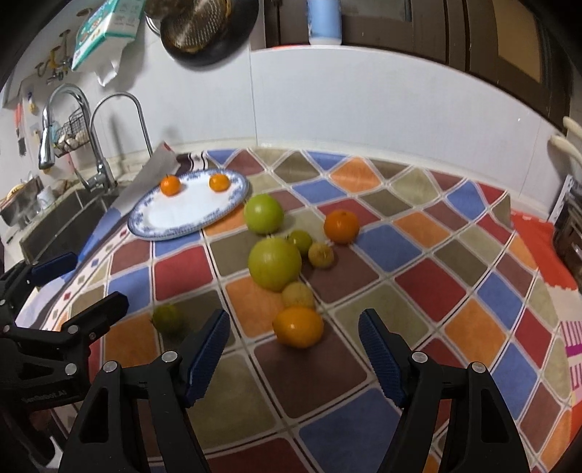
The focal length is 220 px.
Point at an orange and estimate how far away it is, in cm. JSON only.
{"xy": [340, 225], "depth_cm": 24.3}
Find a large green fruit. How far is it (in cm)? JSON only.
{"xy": [273, 260], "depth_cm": 19.1}
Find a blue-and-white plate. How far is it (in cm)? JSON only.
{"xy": [158, 217], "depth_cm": 31.8}
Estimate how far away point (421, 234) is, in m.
0.270
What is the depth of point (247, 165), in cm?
42.0
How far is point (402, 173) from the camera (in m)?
0.340
